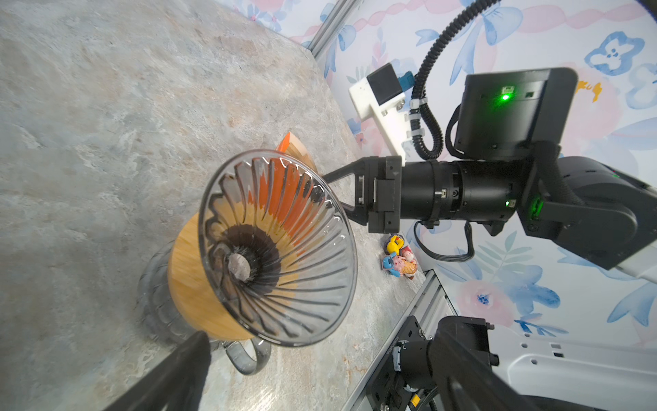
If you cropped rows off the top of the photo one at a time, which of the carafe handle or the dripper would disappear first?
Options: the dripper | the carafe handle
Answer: the dripper
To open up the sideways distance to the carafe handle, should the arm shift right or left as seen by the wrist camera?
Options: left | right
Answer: right
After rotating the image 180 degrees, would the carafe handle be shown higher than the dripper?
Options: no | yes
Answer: yes
